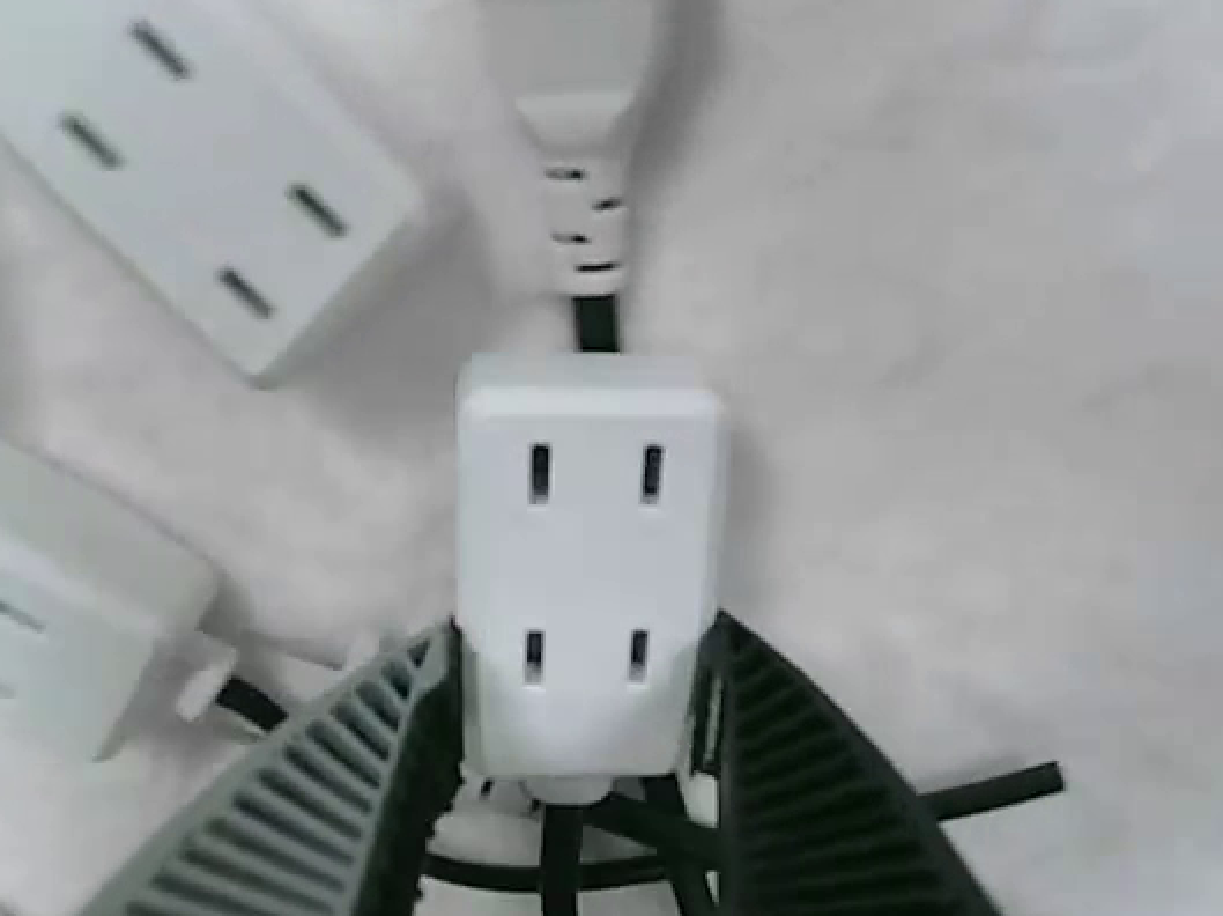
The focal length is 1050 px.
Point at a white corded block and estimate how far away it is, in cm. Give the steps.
Pixel: (116, 61)
Edges: (76, 211), (272, 24)
Size in pixels = √((272 - 76)² + (211 - 24)²) = 271 px
Actual size ≈ 3.0 cm
Depth = focal length · actual size / size in pixels = 1050 · 3.0 / 271 = 11.6 cm
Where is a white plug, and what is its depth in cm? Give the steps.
Pixel: (588, 454)
Edges: (459, 574), (715, 580)
Size in pixels = √((715 - 459)² + (580 - 574)²) = 256 px
Actual size ≈ 2.9 cm
Depth = focal length · actual size / size in pixels = 1050 · 2.9 / 256 = 11.9 cm
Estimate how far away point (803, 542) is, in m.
0.134
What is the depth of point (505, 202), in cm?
12.3
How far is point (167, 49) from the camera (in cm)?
11.0
